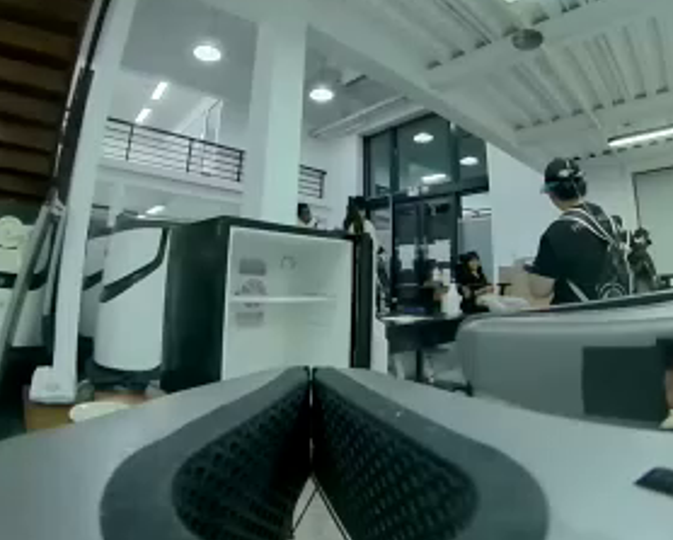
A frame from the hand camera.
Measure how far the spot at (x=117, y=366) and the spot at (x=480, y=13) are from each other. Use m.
Approx. 3.899 m.
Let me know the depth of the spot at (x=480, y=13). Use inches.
Approx. 103.0 in.
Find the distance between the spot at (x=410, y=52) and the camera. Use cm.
Approx. 326.5 cm.
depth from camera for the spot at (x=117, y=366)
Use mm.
Approx. 2024 mm.
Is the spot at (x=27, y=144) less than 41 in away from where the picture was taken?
No.
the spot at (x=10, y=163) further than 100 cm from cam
Yes.
